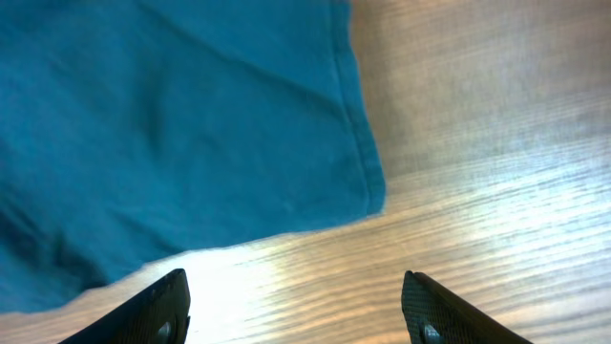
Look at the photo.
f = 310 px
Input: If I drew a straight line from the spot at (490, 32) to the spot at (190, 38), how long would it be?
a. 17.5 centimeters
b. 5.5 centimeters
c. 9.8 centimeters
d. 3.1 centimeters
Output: a
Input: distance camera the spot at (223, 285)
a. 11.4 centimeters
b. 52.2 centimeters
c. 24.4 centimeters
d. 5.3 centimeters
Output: c
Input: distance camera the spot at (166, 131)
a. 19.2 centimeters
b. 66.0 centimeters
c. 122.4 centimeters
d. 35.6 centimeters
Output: a
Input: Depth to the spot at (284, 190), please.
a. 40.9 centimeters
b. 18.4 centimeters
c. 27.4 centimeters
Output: b
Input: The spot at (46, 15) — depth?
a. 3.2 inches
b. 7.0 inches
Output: b
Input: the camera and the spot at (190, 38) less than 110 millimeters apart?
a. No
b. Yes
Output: a
